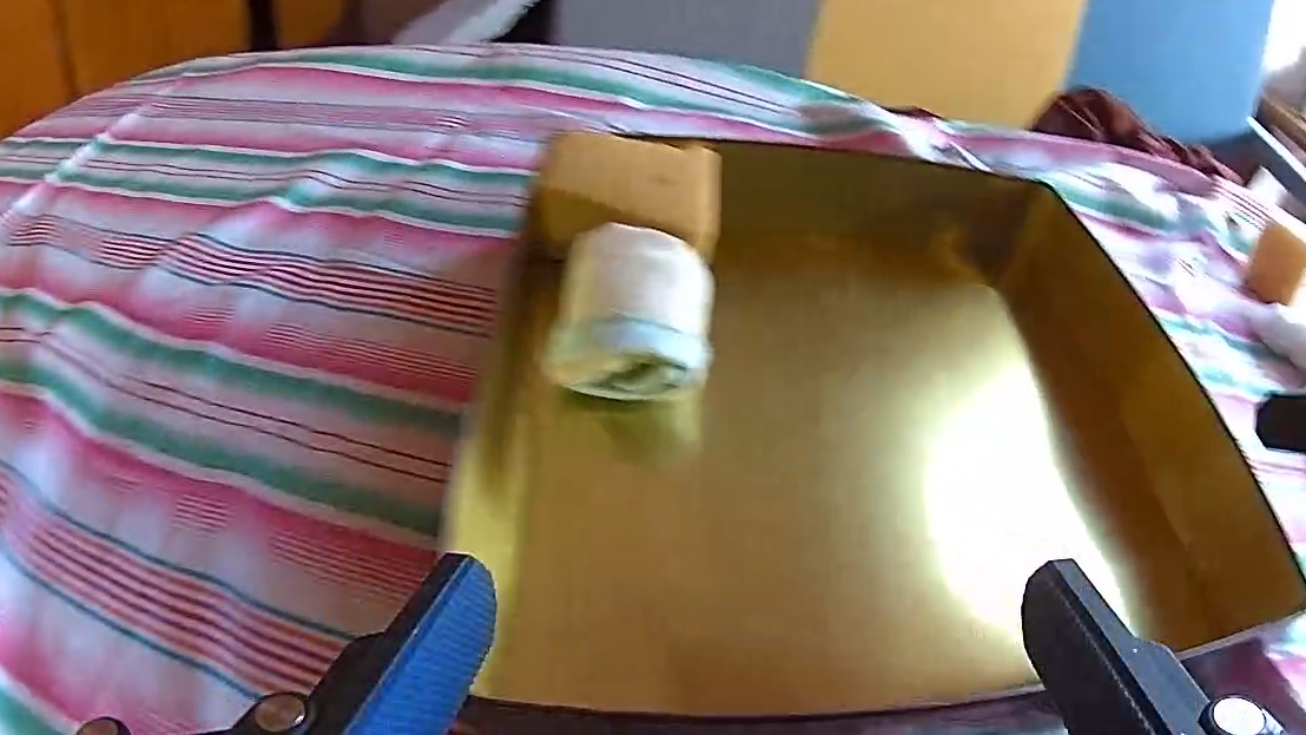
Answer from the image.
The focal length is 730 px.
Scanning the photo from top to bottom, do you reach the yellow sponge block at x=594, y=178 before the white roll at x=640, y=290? Yes
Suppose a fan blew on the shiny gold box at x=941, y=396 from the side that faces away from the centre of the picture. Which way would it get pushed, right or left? Left
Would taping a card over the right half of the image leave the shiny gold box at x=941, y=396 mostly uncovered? No
